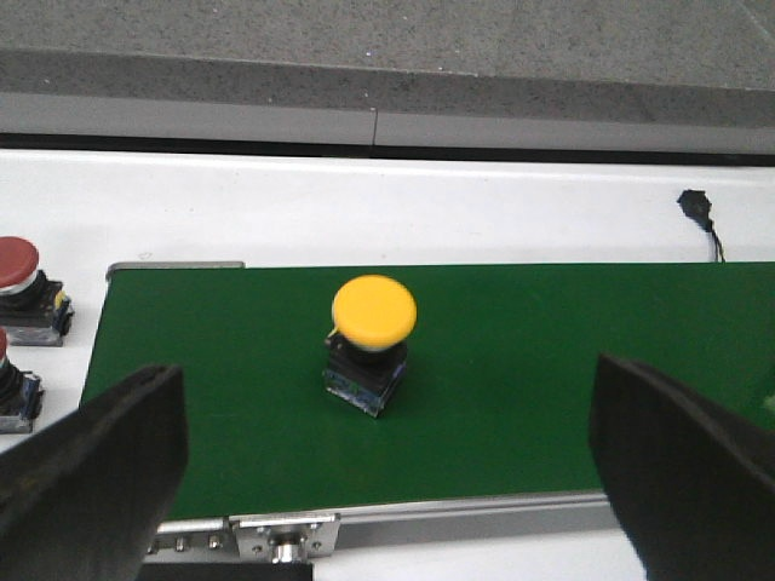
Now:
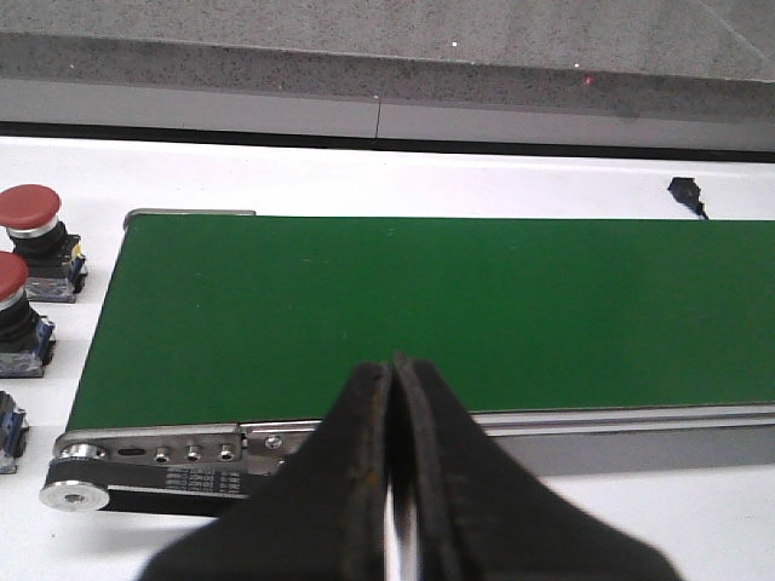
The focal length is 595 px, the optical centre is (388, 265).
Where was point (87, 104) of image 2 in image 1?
[67, 116]
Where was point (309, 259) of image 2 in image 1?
[298, 319]
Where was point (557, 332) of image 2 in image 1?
[553, 403]
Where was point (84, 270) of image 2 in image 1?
[70, 310]
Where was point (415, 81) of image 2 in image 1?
[415, 93]
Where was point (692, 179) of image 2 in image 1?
[703, 192]
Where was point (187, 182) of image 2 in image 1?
[174, 201]
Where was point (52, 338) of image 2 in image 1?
[40, 389]
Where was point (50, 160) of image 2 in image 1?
[31, 177]
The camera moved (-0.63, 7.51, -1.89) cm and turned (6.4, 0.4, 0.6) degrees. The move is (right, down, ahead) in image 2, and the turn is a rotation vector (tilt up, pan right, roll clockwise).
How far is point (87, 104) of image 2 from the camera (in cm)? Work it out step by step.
In image 1: (67, 116)
Lens distortion: small
Corrected for the turn = (67, 116) rotated by (-6.4, -0.4, -0.6) degrees = (67, 188)
Parallax in y = 188 − 104 = 84 px
Pixels from centre = 188 − 265 = -77 px
Depth = (focal length × move down − pixels from centre × move ahead) / parallax = (595 × 7.51 − (-77) × (-1.89)) / 84 = (4468.45 − 145.53) / 84 = 4322.92 / 84 = 51.5 cm
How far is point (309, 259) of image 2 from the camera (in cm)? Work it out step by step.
In image 1: (298, 319)
Lens distortion: small
Corrected for the turn = (298, 319) rotated by (-6.4, -0.4, -0.6) degrees = (293, 388)
Parallax in y = 388 − 259 = 129 px
Pixels from centre = 388 − 265 = 123 px
Depth = (focal length × move down − pixels from centre × move ahead) / parallax = (595 × 7.51 − 123 × (-1.89)) / 129 = (4468.45 − (-232.47)) / 129 = 4700.92 / 129 = 36.4 cm
